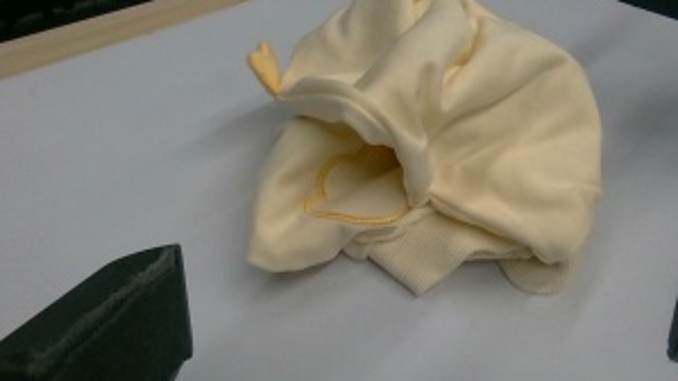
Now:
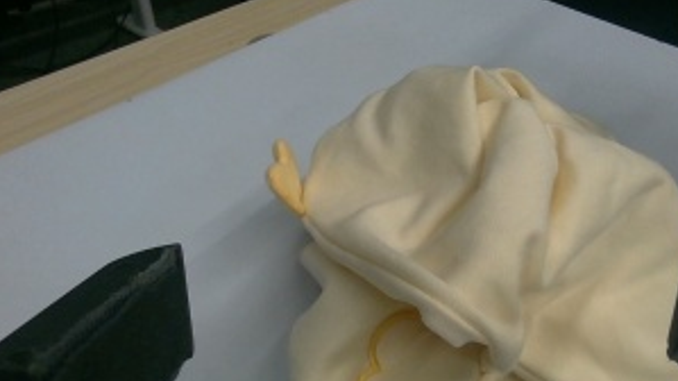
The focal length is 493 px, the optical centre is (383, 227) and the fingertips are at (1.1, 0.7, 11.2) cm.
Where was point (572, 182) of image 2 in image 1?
[480, 47]
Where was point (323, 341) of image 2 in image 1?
[278, 164]
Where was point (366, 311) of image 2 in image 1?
[315, 147]
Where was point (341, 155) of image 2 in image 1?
[311, 50]
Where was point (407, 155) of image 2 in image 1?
[359, 43]
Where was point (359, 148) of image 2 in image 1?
[325, 43]
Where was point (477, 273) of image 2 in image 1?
[384, 84]
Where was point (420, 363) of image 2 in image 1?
[355, 190]
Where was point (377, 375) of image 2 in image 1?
[322, 201]
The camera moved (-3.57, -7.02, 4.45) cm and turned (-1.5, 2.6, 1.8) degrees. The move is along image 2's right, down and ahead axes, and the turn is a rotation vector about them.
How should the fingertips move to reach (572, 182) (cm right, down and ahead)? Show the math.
Same point in image 1: (480, 47)
Lens distortion: small
Corrected for the turn = (480, 47) rotated by (1.5, -2.6, -1.8) degrees = (452, 31)
Disparity in y = 31 - 182 = -151 px
Pixels from centre = 31 - 227 = -196 px
Depth = (focal length × move down - pixels from centre × move ahead) / disparity = (493 × (-7.02) - (-196) × 4.45) / (-151) = (-3460.86 - (-872.2)) / (-151) = -2588.66 / (-151) = 17.1 cm
Right of the camera = (x - centre x) × depth / focal length = (572 - 383) × 17.1 / 493 = 6.6 cm
Down from the camera = (y - centre y) × depth / focal length = (182 - 227) × 17.1 / 493 = -1.6 cm
Offset = (right, down, depth) - fingertips = (6.6, -1.6, 17.1) - (1.1, 0.7, 11.2) = (5.5, -2.3, 5.9) cm
Between the fingers? no
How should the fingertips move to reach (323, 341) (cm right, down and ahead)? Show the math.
Same point in image 1: (278, 164)
Lens distortion: small
Corrected for the turn = (278, 164) rotated by (1.5, -2.6, -1.8) degrees = (252, 154)
Disparity in y = 154 - 341 = -187 px
Pixels from centre = 154 - 227 = -73 px
Depth = (focal length × move down - pixels from centre × move ahead) / disparity = (493 × (-7.02) - (-73) × 4.45) / (-187) = (-3460.86 - (-324.85)) / (-187) = -3136.01 / (-187) = 16.8 cm
Right of the camera = (x - centre x) × depth / focal length = (323 - 383) × 16.8 / 493 = -2.0 cm
Down from the camera = (y - centre y) × depth / focal length = (341 - 227) × 16.8 / 493 = 3.9 cm
Offset = (right, down, depth) - fingertips = (-2.0, 3.9, 16.8) - (1.1, 0.7, 11.2) = (-3.1, 3.2, 5.6) cm
Between the fingers? no
